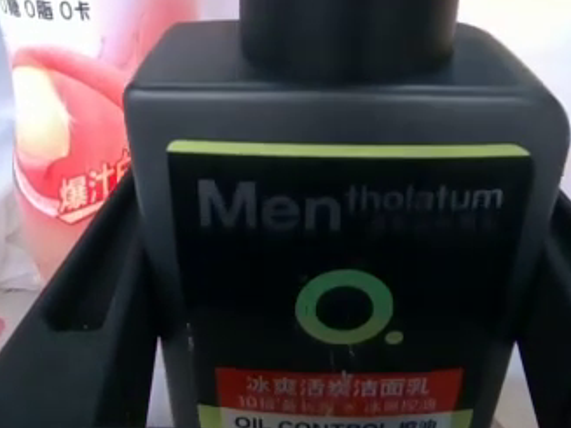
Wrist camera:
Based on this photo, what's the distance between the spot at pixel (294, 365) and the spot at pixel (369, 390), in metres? My estimate is 0.014m.
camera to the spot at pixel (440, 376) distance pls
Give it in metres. 0.101m or so.
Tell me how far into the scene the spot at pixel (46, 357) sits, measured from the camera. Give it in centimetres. The depth is 7.6cm.
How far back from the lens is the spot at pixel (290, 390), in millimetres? It's 103mm away.
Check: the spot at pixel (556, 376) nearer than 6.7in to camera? yes
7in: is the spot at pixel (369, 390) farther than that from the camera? no
